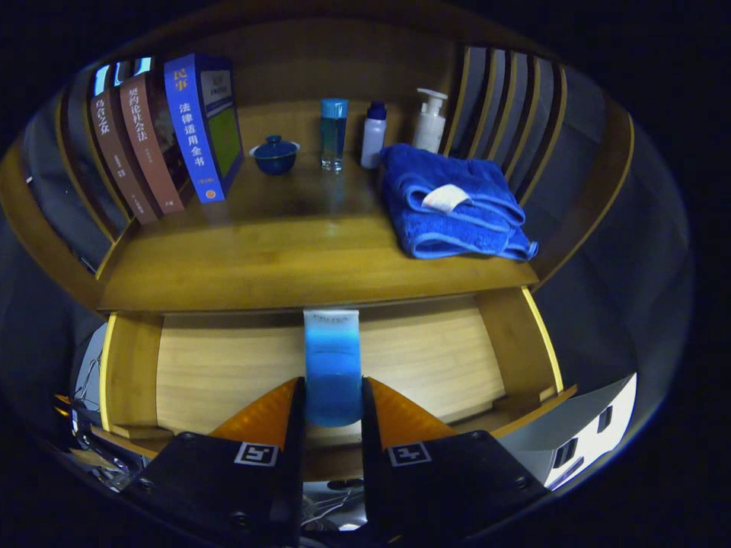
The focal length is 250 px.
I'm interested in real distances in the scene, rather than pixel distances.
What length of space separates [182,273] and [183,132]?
0.194 metres

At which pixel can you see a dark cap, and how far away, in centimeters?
(376, 111), 29.1 centimeters

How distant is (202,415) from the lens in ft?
0.670

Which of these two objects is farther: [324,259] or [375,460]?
[324,259]

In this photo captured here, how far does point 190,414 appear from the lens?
0.200 m

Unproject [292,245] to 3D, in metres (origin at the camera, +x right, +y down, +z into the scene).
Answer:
(-0.075, -0.034, 0.248)

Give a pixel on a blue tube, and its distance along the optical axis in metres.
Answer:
(332, 365), 0.143 metres

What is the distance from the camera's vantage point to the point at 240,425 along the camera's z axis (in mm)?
73

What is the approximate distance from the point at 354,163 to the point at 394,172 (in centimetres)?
18.4

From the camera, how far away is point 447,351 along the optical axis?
311mm

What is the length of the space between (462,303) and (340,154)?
32.2 cm

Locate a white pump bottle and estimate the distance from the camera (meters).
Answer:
[430,120], 0.306 meters

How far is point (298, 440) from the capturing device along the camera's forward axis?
0.227 feet

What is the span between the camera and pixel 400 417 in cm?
9.0

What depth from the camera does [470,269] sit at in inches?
9.99

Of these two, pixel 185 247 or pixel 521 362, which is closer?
pixel 185 247

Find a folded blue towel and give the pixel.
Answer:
(452, 204)

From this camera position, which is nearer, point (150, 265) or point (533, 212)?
point (150, 265)

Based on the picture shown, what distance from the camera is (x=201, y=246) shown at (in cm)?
23.2

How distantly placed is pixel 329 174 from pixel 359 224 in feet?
0.468

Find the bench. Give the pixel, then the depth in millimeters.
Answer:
[269, 266], 226 millimeters

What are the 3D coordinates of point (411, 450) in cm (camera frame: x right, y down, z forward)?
(1.7, 6.4, 6.0)

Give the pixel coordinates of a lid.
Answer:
[275, 154]
